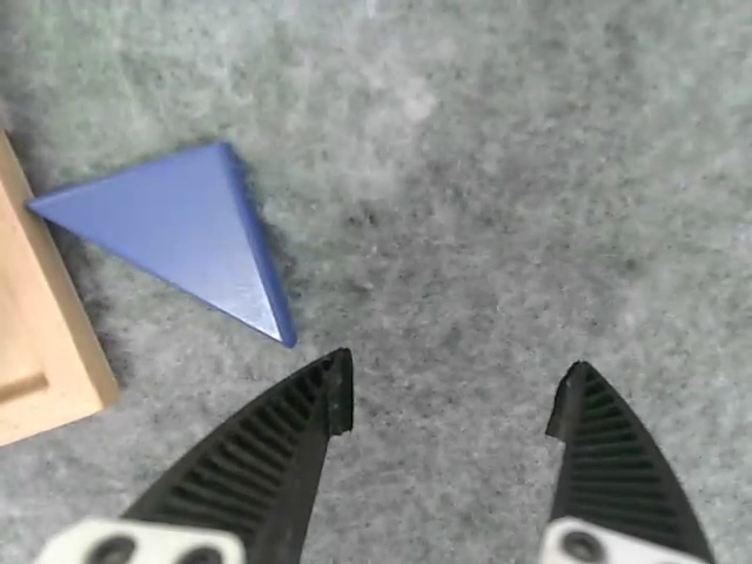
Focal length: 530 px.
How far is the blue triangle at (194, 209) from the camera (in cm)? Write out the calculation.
True size ≈ 3.4 cm
Edges: (159, 277), (228, 145)
Size in the image = √((228 − 159)² + (277 − 145)²) = 149 px
Depth = focal length × true size / size in the image = 530 × 3.4 / 149 = 12.1 cm
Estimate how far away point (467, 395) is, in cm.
13.8
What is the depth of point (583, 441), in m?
0.097
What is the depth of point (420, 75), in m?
0.125
